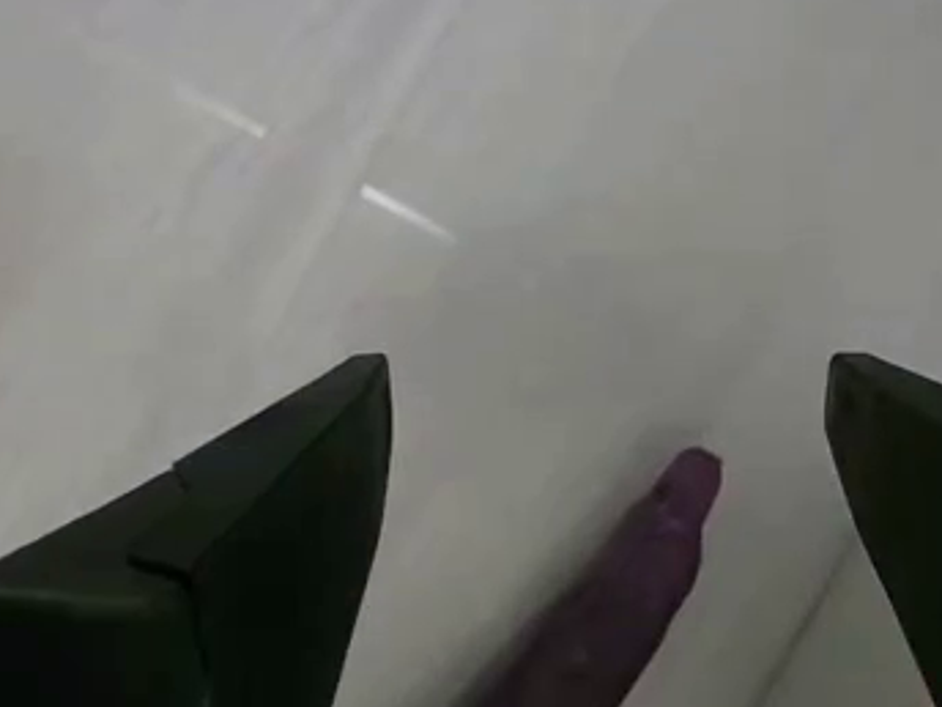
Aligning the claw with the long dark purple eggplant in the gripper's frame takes 16 mm right and 108 mm down.
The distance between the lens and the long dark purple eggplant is 235 mm.
